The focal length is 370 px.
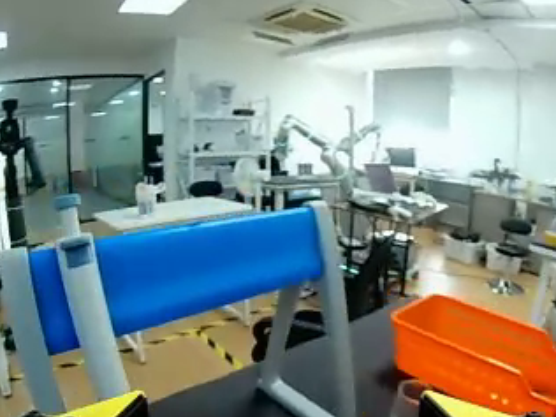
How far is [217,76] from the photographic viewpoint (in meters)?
4.924

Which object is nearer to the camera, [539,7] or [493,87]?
[539,7]

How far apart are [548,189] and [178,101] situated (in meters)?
4.586

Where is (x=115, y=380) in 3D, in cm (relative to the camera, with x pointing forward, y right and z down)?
(19.7, -10.2, 10.4)

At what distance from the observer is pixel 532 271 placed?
317.6 cm

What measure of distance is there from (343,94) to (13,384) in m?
6.183

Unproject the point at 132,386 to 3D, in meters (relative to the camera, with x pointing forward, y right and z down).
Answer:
(1.558, -0.711, 0.838)

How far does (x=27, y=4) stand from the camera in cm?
260.9

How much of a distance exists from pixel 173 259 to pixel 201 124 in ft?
15.682

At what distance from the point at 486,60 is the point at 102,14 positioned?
187.33 inches

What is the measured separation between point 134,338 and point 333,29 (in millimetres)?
3984

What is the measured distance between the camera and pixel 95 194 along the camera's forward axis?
5.331m

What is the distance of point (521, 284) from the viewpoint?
9.375 ft

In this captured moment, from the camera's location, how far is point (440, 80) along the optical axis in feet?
16.966

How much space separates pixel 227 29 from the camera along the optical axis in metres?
4.368

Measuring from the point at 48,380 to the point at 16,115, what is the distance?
19.281 feet

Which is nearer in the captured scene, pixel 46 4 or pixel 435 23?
pixel 46 4

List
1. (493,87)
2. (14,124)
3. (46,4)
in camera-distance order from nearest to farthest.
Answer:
(14,124)
(46,4)
(493,87)

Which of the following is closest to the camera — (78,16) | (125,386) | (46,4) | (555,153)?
(125,386)

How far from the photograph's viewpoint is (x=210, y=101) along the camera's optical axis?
472.0 centimetres

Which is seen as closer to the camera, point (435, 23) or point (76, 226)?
point (76, 226)

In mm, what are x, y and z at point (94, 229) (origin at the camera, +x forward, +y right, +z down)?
(4725, -2538, 228)

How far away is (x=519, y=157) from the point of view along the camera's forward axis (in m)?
4.281
